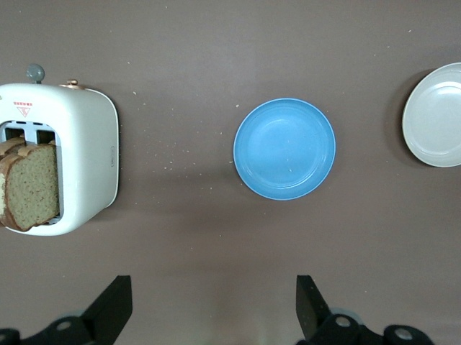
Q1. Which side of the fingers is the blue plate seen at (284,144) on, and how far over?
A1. Roughly 11 cm right.

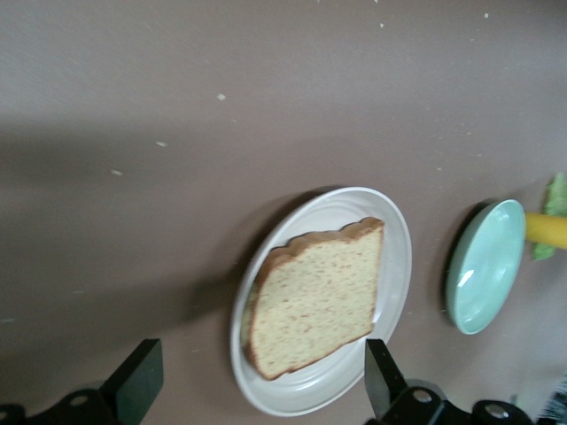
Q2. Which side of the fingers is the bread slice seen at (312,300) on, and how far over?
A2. Roughly 3 cm right.

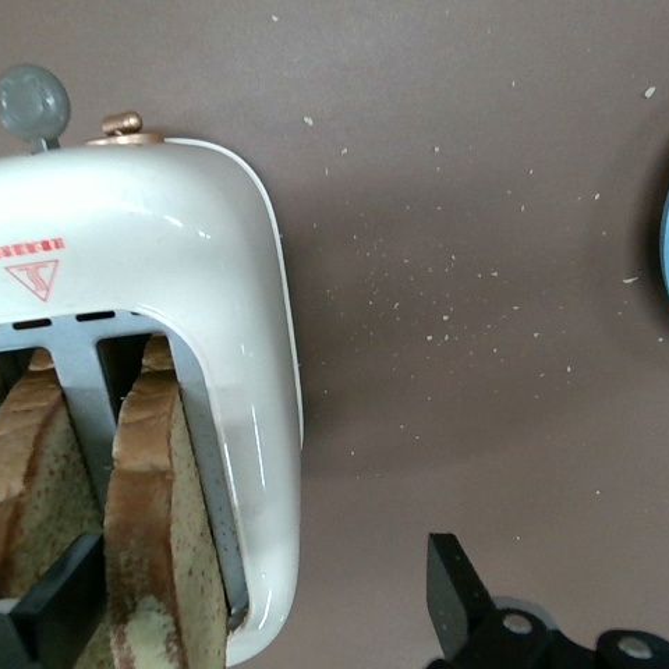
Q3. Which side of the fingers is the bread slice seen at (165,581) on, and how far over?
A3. Roughly 3 cm left.

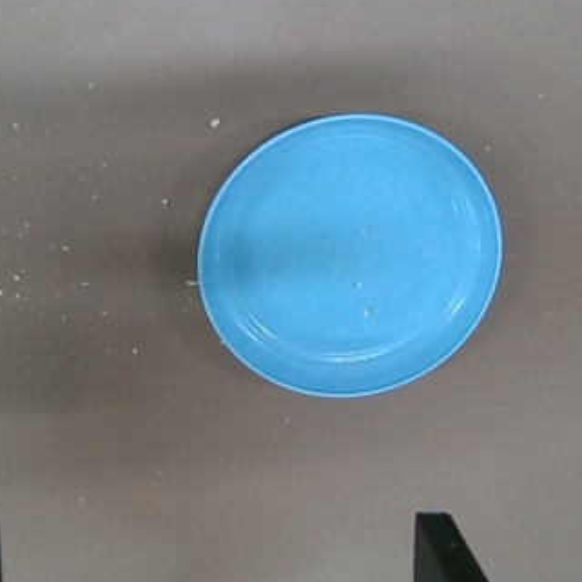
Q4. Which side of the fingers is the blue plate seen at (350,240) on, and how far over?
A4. Roughly 7 cm right.

